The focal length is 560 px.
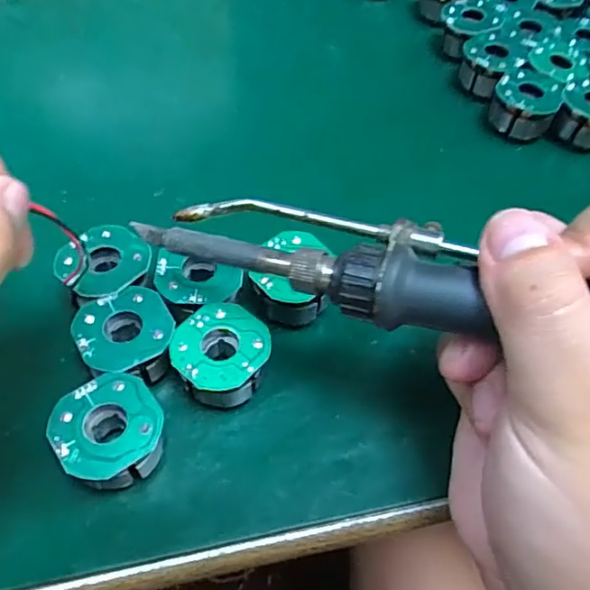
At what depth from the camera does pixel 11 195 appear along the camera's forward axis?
130mm

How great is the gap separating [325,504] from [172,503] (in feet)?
0.155

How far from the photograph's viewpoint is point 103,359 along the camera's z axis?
17.8 cm

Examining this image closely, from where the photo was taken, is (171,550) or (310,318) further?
(310,318)

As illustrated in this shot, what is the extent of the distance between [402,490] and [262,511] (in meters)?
0.044

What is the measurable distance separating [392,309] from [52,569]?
124 mm

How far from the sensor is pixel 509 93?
0.266 meters

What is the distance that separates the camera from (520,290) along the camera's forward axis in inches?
4.68

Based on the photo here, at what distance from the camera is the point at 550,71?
0.278 m

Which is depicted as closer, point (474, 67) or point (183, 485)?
point (183, 485)

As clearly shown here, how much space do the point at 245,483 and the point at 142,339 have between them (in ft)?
0.187

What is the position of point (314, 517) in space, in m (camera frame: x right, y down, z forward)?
(0.006, 0.068, 0.172)

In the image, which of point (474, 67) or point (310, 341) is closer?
point (310, 341)

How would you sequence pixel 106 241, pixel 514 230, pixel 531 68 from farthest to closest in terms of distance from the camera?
pixel 531 68 → pixel 106 241 → pixel 514 230

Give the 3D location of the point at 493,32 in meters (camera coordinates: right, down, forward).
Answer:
(0.105, -0.138, 0.297)

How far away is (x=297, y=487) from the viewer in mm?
177

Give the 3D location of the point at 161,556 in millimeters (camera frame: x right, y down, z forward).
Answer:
(-39, 77, 166)

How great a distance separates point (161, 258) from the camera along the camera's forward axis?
202 millimetres

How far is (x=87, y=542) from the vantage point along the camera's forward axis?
0.547 feet

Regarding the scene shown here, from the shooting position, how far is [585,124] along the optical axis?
269 millimetres

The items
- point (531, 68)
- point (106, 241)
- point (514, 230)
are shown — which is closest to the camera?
point (514, 230)

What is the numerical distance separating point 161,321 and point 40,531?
72 millimetres

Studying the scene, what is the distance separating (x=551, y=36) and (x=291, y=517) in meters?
0.274
